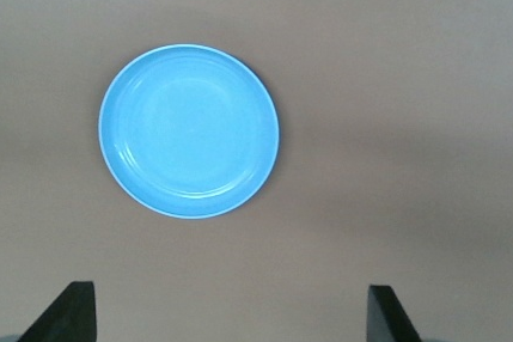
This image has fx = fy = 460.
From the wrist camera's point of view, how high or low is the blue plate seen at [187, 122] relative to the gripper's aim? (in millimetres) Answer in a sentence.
In the end effector frame, the vertical misalignment between the approach axis and the blue plate is 21 millimetres up.
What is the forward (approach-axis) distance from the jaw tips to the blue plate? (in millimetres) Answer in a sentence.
The gripper's remaining advance to be level with the blue plate is 366 millimetres.
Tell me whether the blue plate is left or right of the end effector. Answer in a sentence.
From the hand's current position, the blue plate is to the left.
